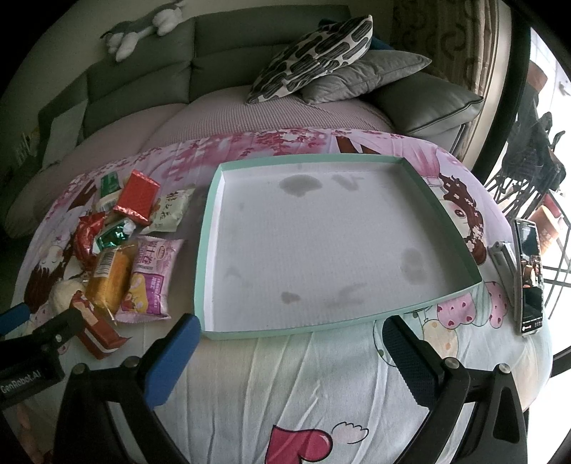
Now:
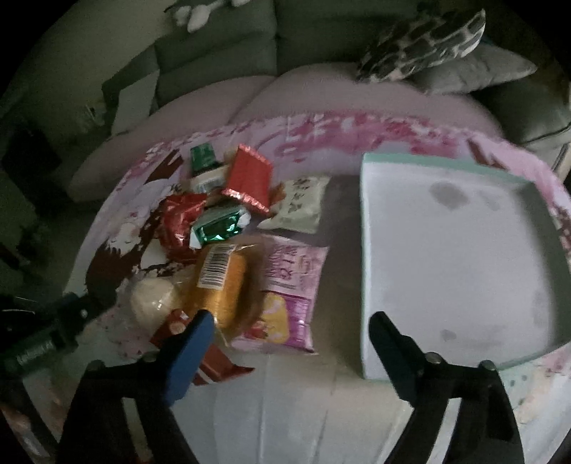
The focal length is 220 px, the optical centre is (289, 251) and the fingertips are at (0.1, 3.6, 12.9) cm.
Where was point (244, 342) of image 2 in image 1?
[123, 315]
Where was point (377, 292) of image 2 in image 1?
[220, 269]
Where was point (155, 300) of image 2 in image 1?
[69, 295]
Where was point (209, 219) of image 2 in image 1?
[105, 230]
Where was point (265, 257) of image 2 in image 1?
[138, 251]
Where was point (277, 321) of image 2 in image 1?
[139, 292]
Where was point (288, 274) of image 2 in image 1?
[149, 260]
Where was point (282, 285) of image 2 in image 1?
[143, 267]
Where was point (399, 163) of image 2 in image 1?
[250, 167]
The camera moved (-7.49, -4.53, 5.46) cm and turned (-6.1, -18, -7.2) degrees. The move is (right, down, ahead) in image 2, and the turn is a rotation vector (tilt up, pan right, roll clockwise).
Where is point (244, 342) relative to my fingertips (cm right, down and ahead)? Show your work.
Match in image 1: (123, 315)
Lens distortion: significant, but it mostly cancels in the depth
Without the rotation = (123, 315) rotated by (6.1, 18, 7.2) degrees = (211, 269)
Parallax in y = 269 - 342 = -73 px
Pixels from centre = 269 - 251 = 18 px
Depth = (focal length * move down - pixels from centre * move ahead) / parallax = (220 * (-4.53) - 18 * 5.46) / (-73) = (-996.6 - 98.28) / (-73) = -1094.88 / (-73) = 15.0 cm
Right of the camera ≈ -3.4 cm
Down from the camera ≈ 6.7 cm
Offset = (right, down, depth) - fingertips = (-3.4, 6.7, 15.0) - (0.1, 3.6, 12.9) = (-3.5, 3.1, 2.1) cm
Would closing now pinch that exact spot? no
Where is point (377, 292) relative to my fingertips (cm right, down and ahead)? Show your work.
Match in image 1: (220, 269)
Lens distortion: too large to triangulate
Depth by eye ≈ 17.5 cm
Right of the camera ≈ 7.4 cm
Down from the camera ≈ 3.5 cm
Offset = (right, down, depth) - fingertips = (7.4, 3.5, 17.5) - (0.1, 3.6, 12.9) = (7.3, -0.1, 4.6) cm
Would closing now pinch that exact spot? no
